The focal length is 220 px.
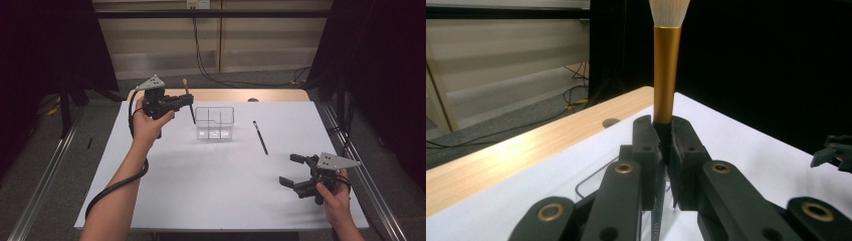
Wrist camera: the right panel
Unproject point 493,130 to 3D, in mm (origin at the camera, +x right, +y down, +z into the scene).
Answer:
(-938, 60, 1385)

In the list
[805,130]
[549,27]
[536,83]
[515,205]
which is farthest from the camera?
[536,83]

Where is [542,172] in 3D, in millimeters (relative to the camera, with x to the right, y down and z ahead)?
(-145, 77, 323)

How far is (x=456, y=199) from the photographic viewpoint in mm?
288

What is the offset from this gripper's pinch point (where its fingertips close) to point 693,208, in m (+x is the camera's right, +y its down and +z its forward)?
(0.011, 0.026, -0.031)

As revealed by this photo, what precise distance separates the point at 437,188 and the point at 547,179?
0.469ft

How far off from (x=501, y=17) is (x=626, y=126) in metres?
0.739

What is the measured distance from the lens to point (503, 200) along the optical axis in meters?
0.274

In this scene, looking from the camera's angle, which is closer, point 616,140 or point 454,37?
point 616,140

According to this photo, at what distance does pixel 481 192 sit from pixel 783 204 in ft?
1.486

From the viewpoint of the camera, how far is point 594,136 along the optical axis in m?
0.413

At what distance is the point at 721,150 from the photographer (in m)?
0.453

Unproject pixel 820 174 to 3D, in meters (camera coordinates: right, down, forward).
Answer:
(0.373, 0.111, 0.445)

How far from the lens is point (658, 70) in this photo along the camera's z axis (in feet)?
0.280

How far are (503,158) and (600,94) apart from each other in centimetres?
118.5

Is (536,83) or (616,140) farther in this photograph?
(536,83)

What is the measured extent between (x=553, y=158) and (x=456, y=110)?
56.42 inches

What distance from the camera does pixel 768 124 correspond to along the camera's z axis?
1071mm

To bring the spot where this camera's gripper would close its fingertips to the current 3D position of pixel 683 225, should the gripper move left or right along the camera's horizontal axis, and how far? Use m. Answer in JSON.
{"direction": "right", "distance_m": 0.049}

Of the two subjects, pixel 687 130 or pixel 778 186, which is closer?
pixel 687 130

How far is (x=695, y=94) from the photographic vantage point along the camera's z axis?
125.6 cm

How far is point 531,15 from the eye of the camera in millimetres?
914

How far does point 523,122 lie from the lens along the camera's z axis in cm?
150.9

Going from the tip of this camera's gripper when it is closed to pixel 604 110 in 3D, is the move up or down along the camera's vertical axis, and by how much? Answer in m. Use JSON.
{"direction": "up", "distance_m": 0.034}

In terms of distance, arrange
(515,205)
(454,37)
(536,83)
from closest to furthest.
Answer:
(515,205)
(454,37)
(536,83)

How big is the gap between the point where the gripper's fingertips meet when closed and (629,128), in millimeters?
345

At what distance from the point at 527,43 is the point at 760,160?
145.2 cm
